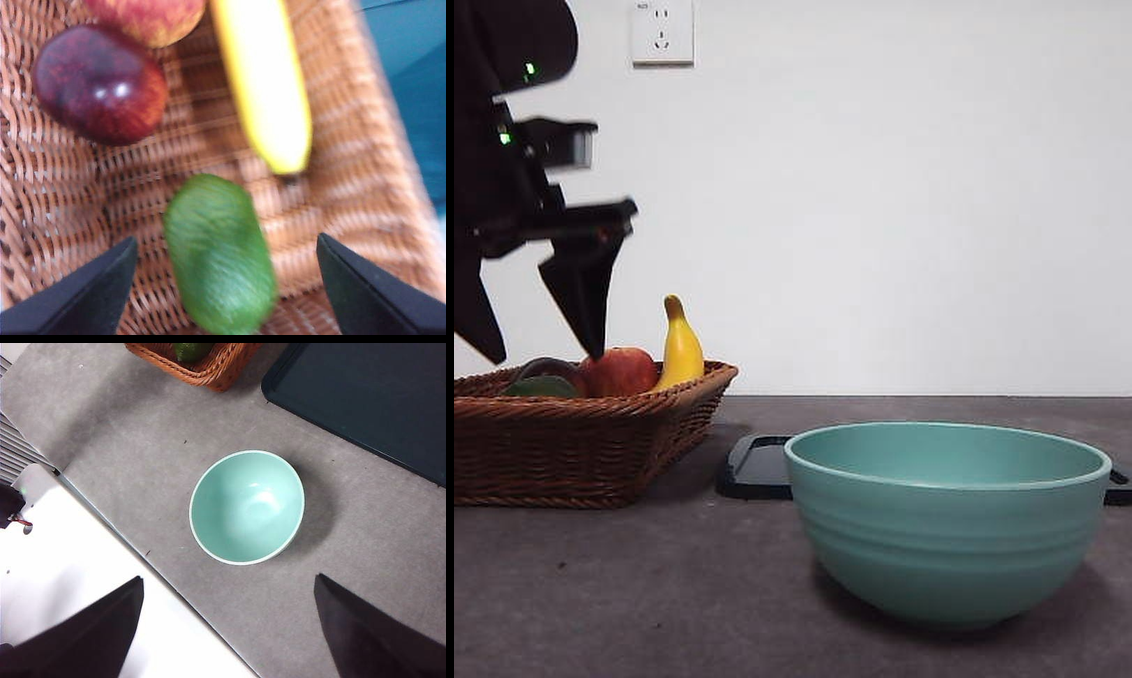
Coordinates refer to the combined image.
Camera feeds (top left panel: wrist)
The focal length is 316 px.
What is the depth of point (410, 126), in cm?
22.7
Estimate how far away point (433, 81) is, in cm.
23.2
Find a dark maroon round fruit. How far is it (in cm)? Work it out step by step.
Position in the image: (100, 83)
Edges: (74, 129), (128, 38)
Size in the image = √((128 − 74)² + (129 − 38)²) = 106 px
True size ≈ 5.4 cm
Distance = focal length × true size ÷ size in the image = 316 × 5.4 ÷ 106 = 16.1 cm
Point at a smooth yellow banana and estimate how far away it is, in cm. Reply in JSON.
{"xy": [266, 83], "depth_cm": 17.4}
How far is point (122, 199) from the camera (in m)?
0.20
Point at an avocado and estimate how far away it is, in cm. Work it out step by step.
Position in the image: (220, 257)
Edges: (173, 268), (266, 243)
Size in the image = √((266 − 173)² + (268 − 243)²) = 96 px
True size ≈ 4.8 cm
Distance = focal length × true size ÷ size in the image = 316 × 4.8 ÷ 96 = 15.8 cm
